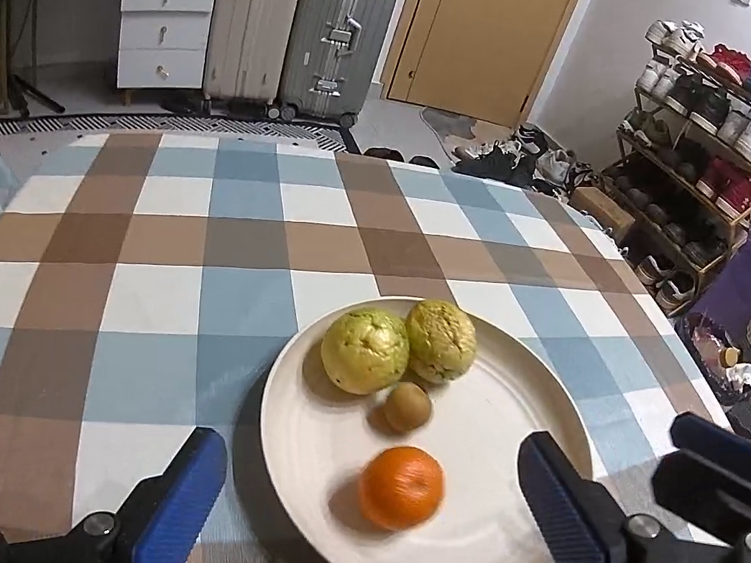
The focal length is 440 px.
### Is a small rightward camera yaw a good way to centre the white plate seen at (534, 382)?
yes

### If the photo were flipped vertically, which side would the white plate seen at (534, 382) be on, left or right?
right

